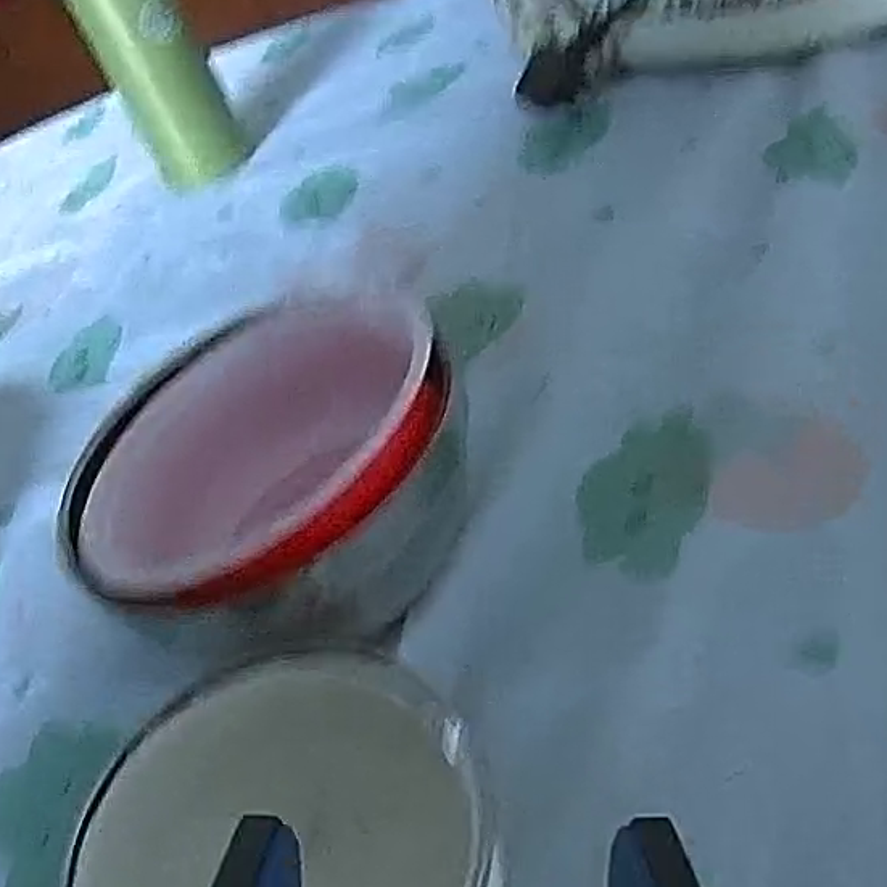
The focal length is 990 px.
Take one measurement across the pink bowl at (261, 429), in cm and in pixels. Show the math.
True size ≈ 12.2 cm
Edge pixels: (89, 568), (421, 308)
Size in pixels = √((421 - 89)² + (568 - 308)²) = 422 px
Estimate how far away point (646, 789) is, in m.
0.240
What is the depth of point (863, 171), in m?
0.365
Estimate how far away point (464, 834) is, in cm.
20.1
